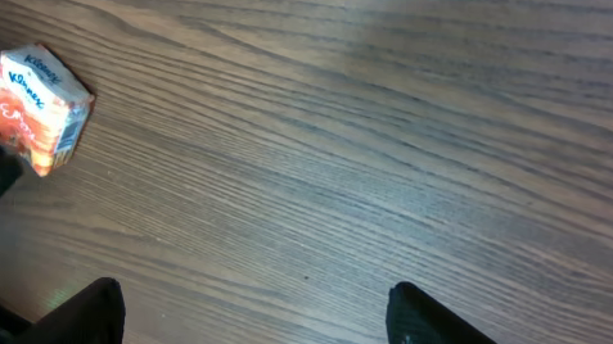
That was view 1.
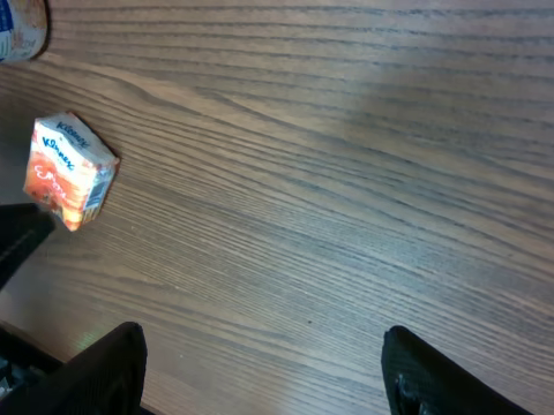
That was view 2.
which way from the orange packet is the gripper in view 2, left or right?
right

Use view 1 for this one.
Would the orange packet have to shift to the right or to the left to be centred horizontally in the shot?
right

